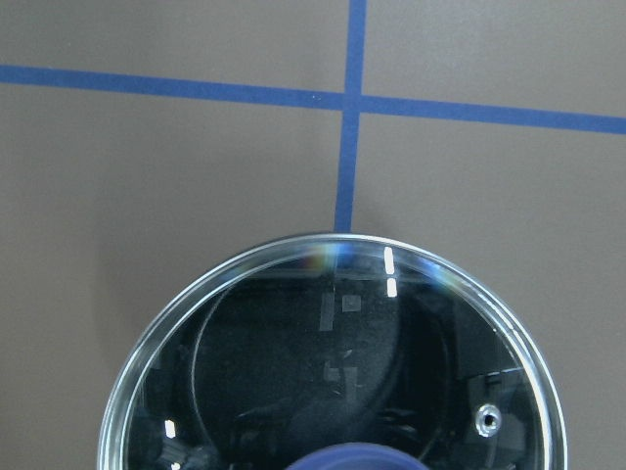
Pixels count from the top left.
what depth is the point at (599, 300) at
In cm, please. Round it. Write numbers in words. Twenty-seven centimetres
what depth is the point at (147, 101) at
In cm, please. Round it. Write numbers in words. Twenty-six centimetres
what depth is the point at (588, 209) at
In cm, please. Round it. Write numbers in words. Twenty-seven centimetres
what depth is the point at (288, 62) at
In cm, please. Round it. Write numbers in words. Twenty-six centimetres
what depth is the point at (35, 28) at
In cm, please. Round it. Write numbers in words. Twenty-five centimetres
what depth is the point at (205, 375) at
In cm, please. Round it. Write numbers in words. Twenty-three centimetres
